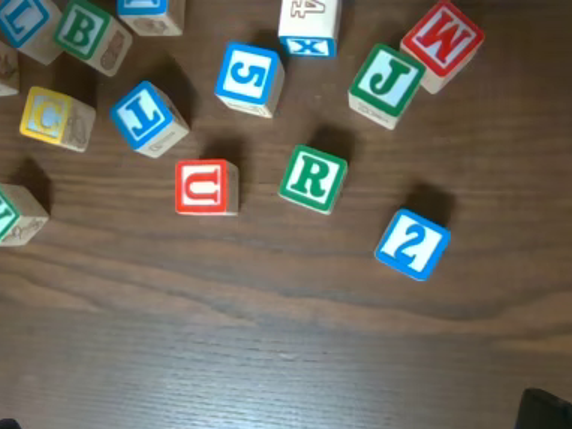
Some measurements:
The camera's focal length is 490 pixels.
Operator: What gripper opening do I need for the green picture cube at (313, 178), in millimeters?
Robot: 30 millimeters
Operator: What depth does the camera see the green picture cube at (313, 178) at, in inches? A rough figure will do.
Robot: 10 inches
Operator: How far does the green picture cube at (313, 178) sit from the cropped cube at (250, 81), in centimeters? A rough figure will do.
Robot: 6 centimeters
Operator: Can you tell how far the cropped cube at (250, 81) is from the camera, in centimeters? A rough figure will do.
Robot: 27 centimeters
